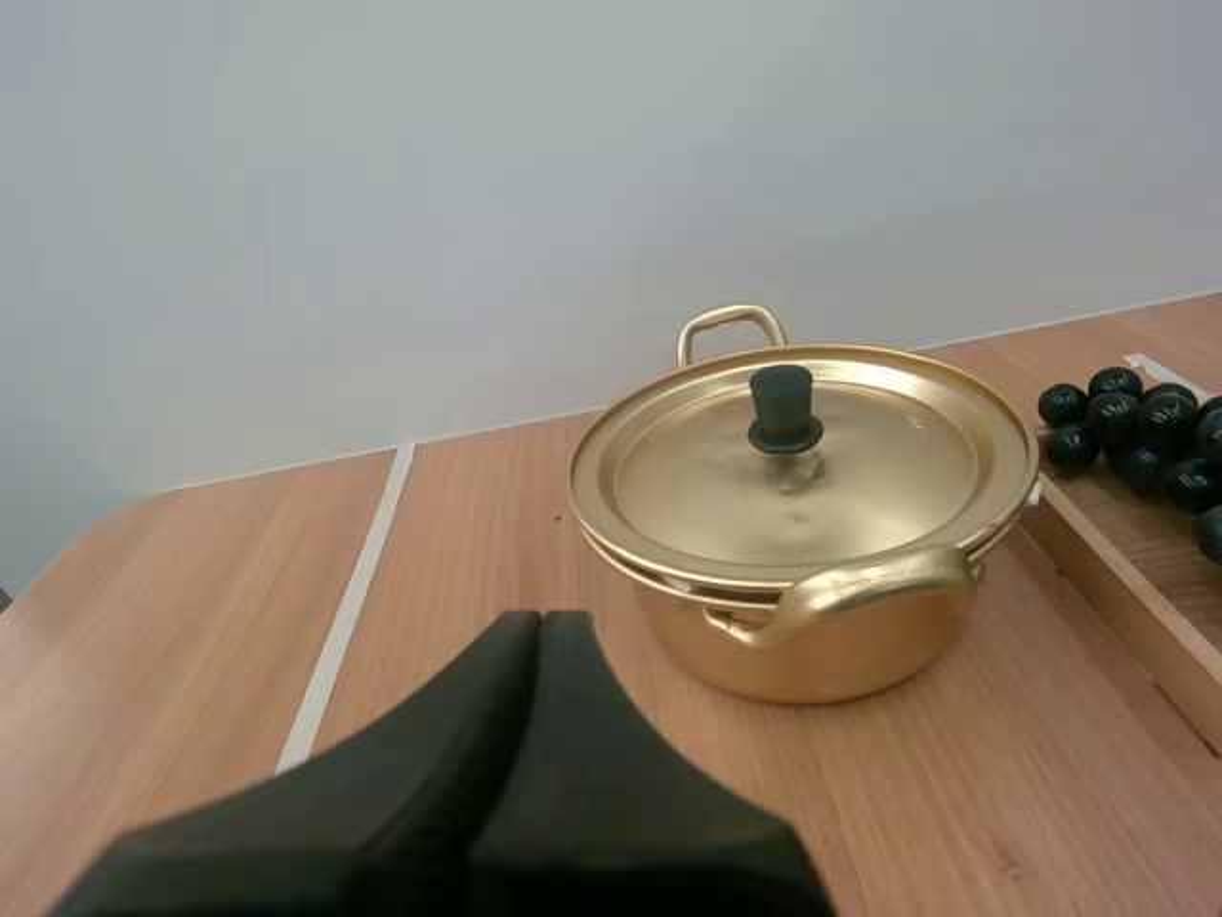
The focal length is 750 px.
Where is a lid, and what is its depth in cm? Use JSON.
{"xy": [711, 486], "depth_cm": 26.7}
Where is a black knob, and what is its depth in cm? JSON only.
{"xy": [787, 428], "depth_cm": 27.0}
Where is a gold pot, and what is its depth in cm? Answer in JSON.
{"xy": [804, 549], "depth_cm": 23.1}
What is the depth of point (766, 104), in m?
0.41
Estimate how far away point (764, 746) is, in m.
0.26
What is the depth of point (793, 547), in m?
0.23
